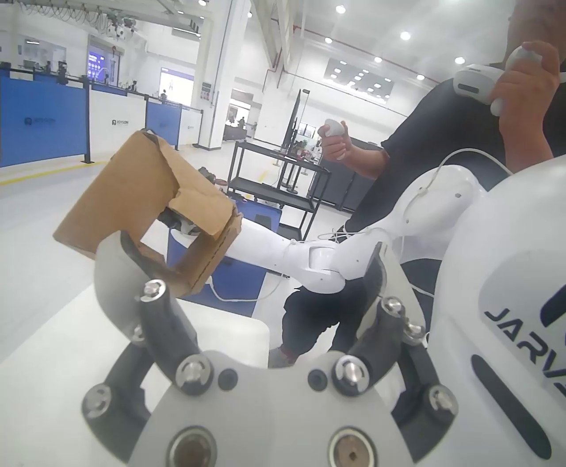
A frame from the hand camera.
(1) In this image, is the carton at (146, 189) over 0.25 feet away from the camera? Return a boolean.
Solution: true
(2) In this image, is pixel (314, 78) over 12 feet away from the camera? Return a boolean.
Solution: true
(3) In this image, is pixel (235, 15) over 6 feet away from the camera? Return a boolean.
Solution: true
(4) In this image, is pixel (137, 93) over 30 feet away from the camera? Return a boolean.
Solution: false
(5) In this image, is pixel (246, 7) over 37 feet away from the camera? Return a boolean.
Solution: false
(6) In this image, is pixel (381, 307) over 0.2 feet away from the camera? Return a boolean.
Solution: true
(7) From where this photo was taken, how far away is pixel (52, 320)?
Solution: 1.7 feet
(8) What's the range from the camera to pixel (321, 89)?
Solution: 19.8 feet
